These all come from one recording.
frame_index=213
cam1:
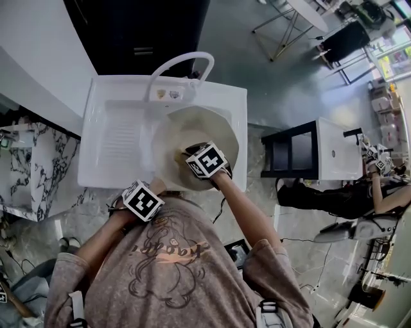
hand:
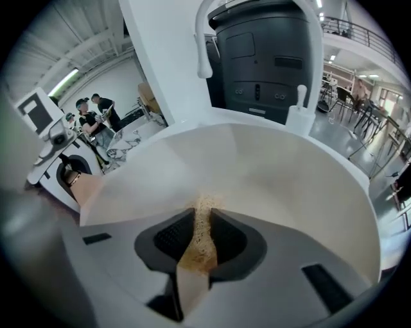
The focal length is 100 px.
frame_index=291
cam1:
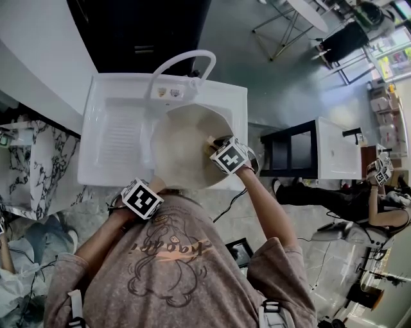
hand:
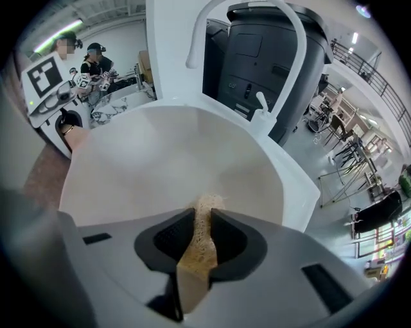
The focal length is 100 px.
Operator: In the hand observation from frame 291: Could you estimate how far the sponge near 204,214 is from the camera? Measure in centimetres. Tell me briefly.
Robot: I'd estimate 11.0 cm.
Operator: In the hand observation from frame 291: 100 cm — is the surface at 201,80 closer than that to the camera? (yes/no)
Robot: yes
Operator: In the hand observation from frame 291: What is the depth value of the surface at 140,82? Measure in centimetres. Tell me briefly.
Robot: About 58.1 cm.
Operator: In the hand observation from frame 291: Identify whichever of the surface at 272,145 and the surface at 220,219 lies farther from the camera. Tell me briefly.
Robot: I'd go with the surface at 272,145.
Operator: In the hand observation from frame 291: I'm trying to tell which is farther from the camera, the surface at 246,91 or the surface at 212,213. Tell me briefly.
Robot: The surface at 246,91 is farther.
